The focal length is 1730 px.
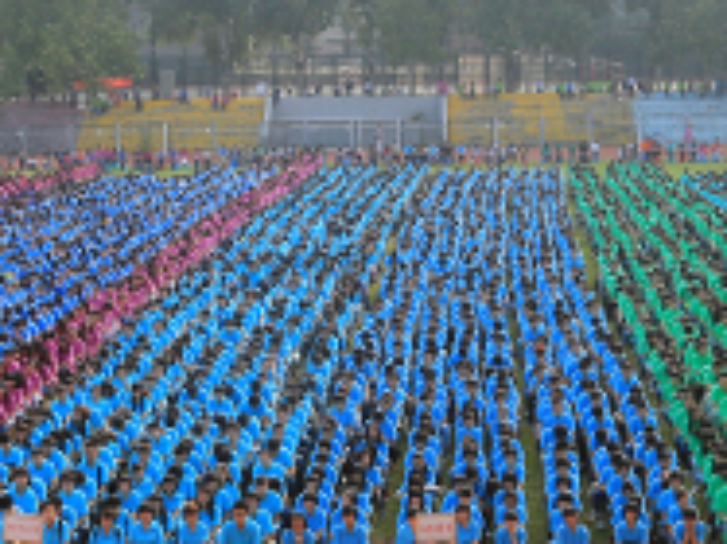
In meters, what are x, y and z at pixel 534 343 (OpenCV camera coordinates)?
(1.90, 0.80, 19.19)

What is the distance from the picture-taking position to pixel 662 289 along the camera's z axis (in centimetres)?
2422

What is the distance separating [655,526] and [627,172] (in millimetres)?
36969

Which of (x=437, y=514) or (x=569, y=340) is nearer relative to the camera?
(x=437, y=514)

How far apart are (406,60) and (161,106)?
1164cm

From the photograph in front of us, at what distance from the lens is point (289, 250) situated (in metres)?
29.2

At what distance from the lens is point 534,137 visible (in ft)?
202

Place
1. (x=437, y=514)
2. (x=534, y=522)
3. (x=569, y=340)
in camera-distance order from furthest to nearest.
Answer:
(x=569, y=340), (x=534, y=522), (x=437, y=514)

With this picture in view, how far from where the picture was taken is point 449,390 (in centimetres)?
1680

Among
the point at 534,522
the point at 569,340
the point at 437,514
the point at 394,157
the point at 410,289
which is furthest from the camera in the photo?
the point at 394,157

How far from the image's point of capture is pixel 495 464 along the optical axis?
13837 mm

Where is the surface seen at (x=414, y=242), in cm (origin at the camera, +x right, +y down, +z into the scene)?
(89, -51, 3047)

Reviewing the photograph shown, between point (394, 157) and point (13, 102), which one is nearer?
point (394, 157)

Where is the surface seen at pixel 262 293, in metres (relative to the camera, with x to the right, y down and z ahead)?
(-1.38, 0.29, 23.77)

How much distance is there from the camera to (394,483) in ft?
50.5

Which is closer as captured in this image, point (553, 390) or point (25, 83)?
point (553, 390)

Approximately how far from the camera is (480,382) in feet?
58.3

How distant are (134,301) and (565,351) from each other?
24.7 feet

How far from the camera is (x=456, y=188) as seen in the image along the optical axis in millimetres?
44265

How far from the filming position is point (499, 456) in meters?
13.9

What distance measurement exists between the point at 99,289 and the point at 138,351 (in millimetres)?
5950

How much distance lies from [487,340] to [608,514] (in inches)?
271

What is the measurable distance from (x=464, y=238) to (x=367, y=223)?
4.10m
